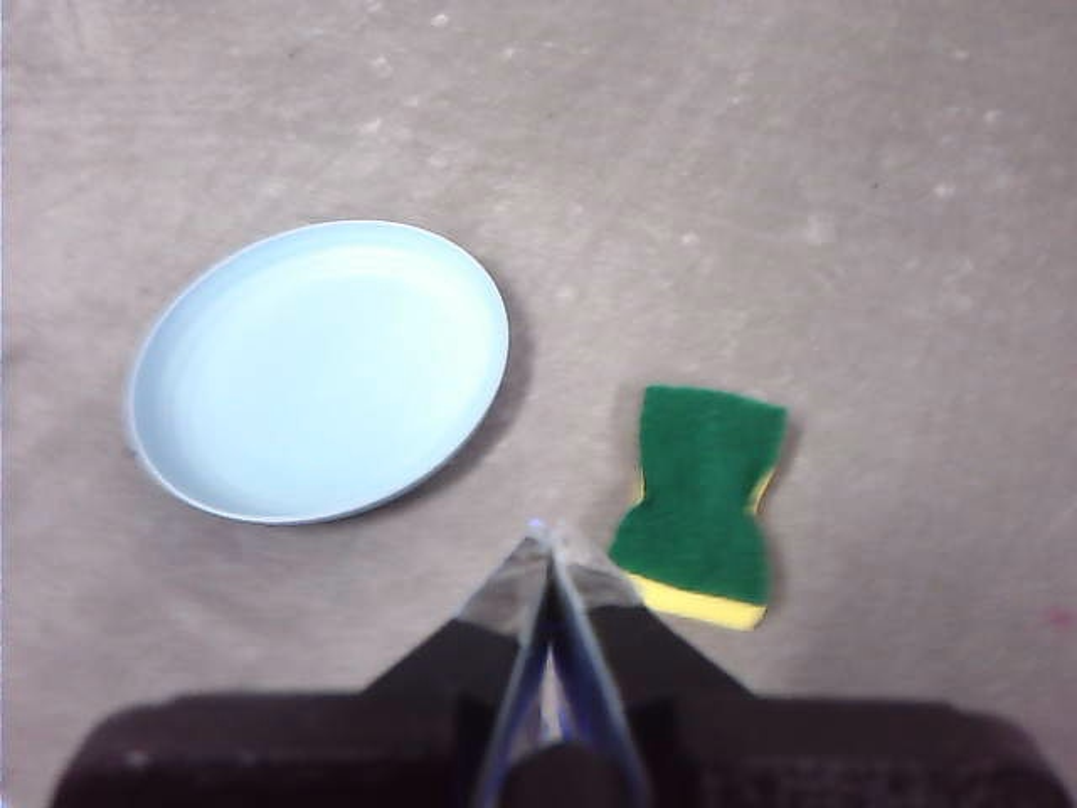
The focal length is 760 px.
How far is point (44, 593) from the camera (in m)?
0.364
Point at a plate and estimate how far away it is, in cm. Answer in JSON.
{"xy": [318, 367], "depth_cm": 41.9}
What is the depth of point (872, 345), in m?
0.408
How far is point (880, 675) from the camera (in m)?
0.315
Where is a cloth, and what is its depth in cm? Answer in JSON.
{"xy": [702, 500], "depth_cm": 32.7}
